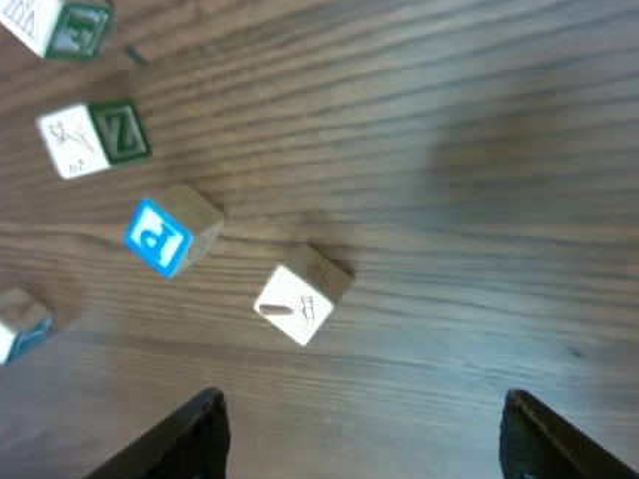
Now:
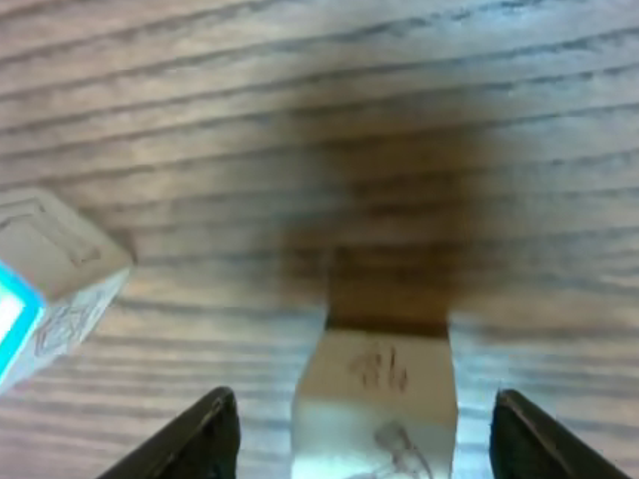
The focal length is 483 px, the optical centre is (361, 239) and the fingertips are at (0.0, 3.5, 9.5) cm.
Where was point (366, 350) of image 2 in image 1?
[317, 262]
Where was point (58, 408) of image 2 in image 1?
[194, 290]
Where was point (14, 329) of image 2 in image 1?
[180, 247]
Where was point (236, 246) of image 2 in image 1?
[272, 210]
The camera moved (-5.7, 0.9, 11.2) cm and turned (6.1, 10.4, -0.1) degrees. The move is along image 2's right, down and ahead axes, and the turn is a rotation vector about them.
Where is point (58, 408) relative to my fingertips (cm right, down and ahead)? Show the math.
In image 1: (194, 290)
Lens distortion: small
Corrected for the turn = (194, 290) rotated by (-6.1, -10.4, 0.1) degrees = (84, 349)
Disparity in y = 349 - 408 = -59 px
Pixels from centre = 349 - 239 = 110 px
Depth = (focal length × move down - pixels from centre × move ahead) / disparity = (483 × 0.9 - 110 × 11.2) / (-59) = (434.7 - 1232) / (-59) = -797.3 / (-59) = 13.5 cm
Right of the camera ≈ -8.6 cm
Down from the camera ≈ 4.8 cm
Offset = (right, down, depth) - fingertips = (-8.6, 4.8, 13.5) - (0.0, 3.5, 9.5) = (-8.6, 1.3, 4.0) cm
Would the fingertips close on that exact spot? no
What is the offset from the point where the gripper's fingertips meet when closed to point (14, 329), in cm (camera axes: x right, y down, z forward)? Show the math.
In image 1: (180, 247)
Lens distortion: small
Corrected for the turn = (180, 247) rotated by (-6.1, -10.4, 0.1) degrees = (69, 302)
Disparity in x = 69 - 14 = 55 px
Pixels from centre = 69 - 361 = -292 px
Depth = (focal length × move right - pixels from centre × move ahead) / disparity = (483 × (-5.7) - (-292) × 11.2) / 55 = (-2753.1 - (-3270.4)) / 55 = 517.3 / 55 = 9.4 cm
Right of the camera = (x - centre x) × depth / focal length = (14 - 361) × 9.4 / 483 = -6.8 cm
Down from the camera = (y - centre y) × depth / focal length = (329 - 239) × 9.4 / 483 = 1.8 cm
Offset = (right, down, depth) - fingertips = (-6.8, 1.8, 9.4) - (0.0, 3.5, 9.5) = (-6.8, -1.7, -0.1) cm
Would the fingertips close on that exact spot? no
